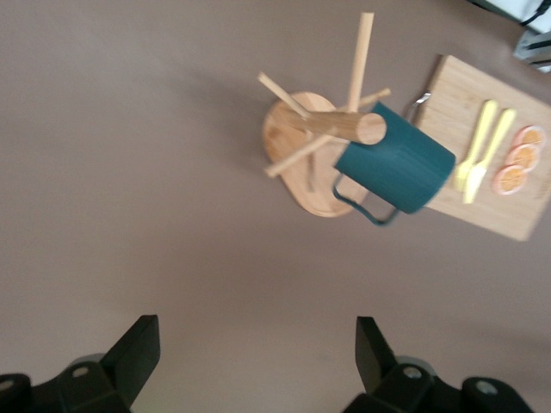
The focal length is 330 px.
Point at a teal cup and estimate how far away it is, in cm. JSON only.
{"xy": [405, 168], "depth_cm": 30.0}
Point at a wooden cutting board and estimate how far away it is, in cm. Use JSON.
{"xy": [460, 88], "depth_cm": 54.8}
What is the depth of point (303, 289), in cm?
62.3
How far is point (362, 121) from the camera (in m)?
0.248
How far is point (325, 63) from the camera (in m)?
0.515
